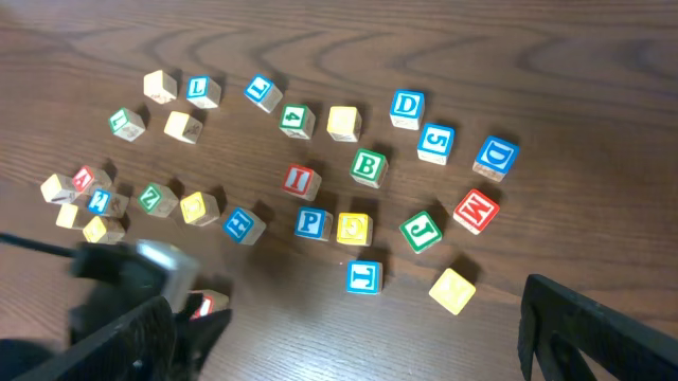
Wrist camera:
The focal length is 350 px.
On which side, left or right, of the fingers is the yellow block seen at (194, 210)? Tell me briefly. Left for the yellow block seen at (194, 210).
On which side, left or right, of the fingers is the yellow cube seen at (452, 290)? Tell me briefly. Right for the yellow cube seen at (452, 290).
On which side, left or right, of the fingers is the green block seen at (420, 231)? Tell me briefly. Right for the green block seen at (420, 231).
Robot, how far forward along the tool axis is the green block seen at (420, 231) from your fingertips, in millimeters? A rough figure will do. Tell me briefly. Around 209 mm forward.
